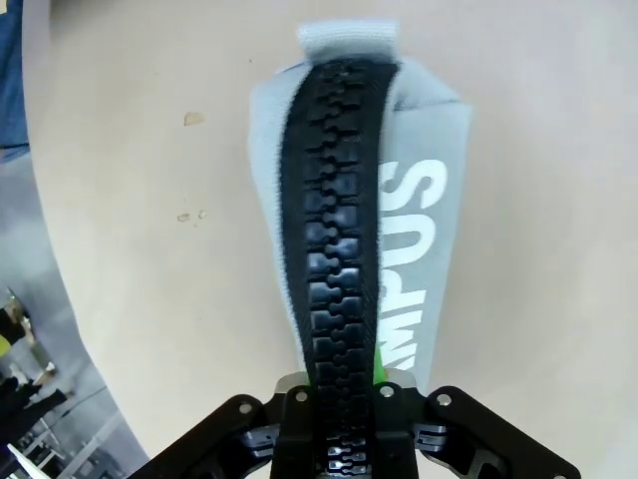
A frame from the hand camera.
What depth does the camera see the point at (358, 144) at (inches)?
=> 3 inches.
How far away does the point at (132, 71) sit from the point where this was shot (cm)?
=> 18 centimetres.
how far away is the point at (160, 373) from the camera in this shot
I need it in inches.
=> 11 inches.
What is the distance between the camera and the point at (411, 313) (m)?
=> 0.13 metres.
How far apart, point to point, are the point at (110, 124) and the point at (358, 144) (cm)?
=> 20 centimetres.
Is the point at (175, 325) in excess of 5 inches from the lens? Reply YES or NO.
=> YES.
